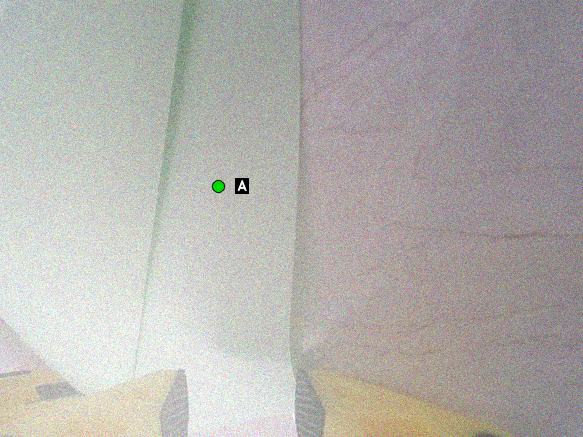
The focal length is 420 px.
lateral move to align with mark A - 0.005 m left
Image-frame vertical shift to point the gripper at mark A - up
